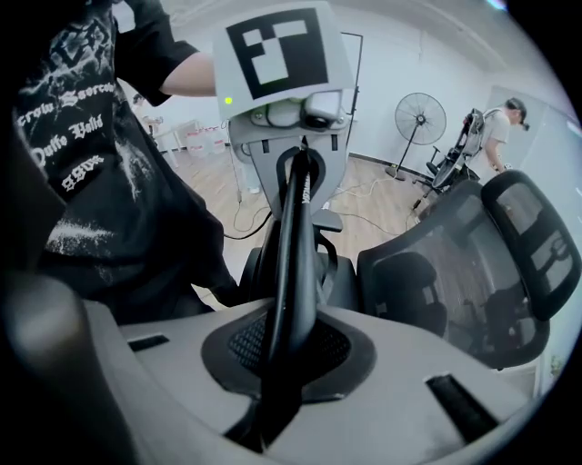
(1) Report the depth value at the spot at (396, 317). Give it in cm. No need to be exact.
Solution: 34 cm
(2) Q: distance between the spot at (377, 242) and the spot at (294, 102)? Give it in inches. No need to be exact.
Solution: 54 in
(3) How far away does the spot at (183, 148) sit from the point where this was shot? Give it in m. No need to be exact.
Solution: 2.67 m
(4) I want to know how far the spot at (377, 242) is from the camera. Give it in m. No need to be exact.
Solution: 1.17 m
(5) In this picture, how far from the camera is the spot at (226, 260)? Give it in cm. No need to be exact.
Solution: 107 cm
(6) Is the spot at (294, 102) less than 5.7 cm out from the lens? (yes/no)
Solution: No
